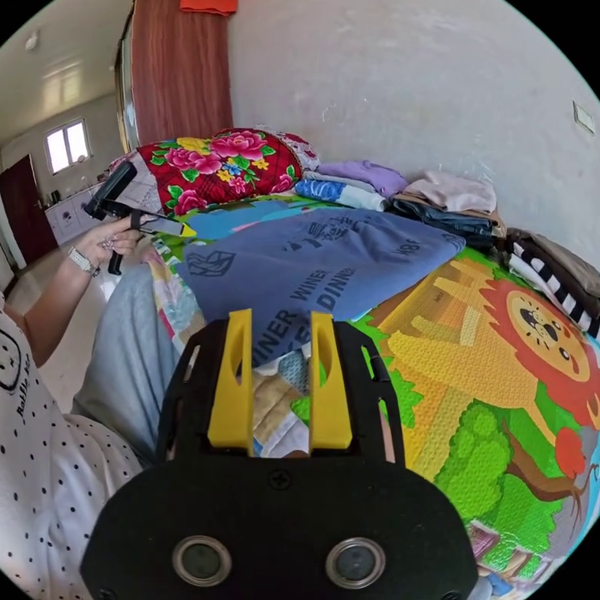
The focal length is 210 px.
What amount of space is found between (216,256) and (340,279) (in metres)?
0.22

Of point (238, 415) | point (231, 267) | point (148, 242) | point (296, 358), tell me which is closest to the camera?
point (238, 415)

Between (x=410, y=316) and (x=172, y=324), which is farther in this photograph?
(x=172, y=324)

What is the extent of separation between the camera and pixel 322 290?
9.43 inches

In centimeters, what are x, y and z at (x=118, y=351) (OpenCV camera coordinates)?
(-33.0, 8.9, 29.8)

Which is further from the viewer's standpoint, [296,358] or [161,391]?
[161,391]

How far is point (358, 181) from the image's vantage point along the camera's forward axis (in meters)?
0.69

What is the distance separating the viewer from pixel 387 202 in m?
0.65

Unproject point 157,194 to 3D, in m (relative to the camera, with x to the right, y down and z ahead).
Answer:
(-0.450, -0.352, 0.556)

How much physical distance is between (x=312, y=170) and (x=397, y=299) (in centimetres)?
94.5

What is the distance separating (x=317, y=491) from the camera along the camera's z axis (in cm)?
4.0

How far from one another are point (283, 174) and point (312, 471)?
1.02 meters

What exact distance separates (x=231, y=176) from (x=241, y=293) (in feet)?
2.27

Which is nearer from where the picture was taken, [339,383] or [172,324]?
[339,383]

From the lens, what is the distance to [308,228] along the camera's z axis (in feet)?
1.53

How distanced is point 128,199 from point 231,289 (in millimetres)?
611

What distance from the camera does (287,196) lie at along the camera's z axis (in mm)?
824

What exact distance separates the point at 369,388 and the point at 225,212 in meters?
0.69

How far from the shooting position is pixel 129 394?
0.924 ft

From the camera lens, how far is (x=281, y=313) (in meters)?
0.21

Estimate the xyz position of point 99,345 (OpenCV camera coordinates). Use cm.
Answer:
(-38.4, 8.2, 29.5)

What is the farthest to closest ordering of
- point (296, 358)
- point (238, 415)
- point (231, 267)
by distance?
point (231, 267) > point (296, 358) > point (238, 415)

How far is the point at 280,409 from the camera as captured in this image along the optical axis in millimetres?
196
